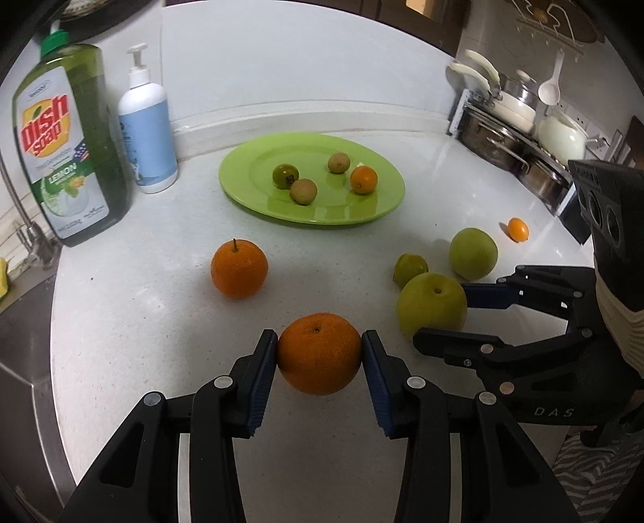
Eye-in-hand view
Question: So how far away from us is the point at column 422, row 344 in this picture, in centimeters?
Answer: Approx. 13.5 cm

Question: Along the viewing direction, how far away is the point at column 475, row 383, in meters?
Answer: Approx. 0.149 m

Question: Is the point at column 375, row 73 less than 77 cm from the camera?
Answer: Yes

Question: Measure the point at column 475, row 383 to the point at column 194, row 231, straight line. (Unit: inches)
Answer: Approx. 10.9 in

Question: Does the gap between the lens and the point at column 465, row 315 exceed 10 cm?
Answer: Yes

